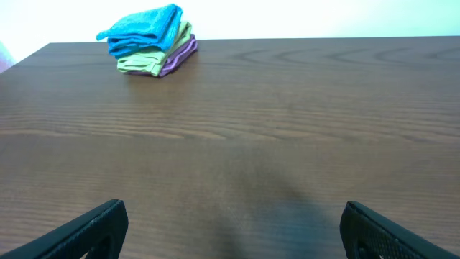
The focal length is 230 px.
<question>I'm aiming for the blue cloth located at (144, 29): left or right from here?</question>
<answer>left</answer>
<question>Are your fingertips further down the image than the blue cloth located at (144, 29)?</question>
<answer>yes</answer>
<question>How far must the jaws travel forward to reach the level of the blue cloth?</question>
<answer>14.7 inches</answer>
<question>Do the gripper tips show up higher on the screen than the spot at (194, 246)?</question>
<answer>yes</answer>
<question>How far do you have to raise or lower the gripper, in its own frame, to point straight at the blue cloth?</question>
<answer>2.0 inches up</answer>
